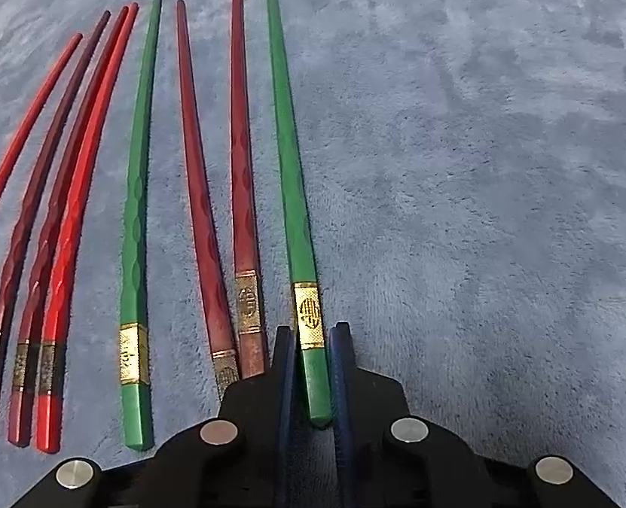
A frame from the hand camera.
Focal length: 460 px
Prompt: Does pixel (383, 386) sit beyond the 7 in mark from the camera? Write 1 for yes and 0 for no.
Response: 0

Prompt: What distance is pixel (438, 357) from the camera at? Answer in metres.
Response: 0.124 m.

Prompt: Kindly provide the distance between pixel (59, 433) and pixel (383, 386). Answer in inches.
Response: 4.4 in.

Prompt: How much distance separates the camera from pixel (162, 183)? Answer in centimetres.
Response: 17.0 cm.

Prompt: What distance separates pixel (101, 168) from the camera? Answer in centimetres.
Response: 18.1 cm.

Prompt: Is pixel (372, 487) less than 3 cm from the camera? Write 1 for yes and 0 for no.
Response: 0

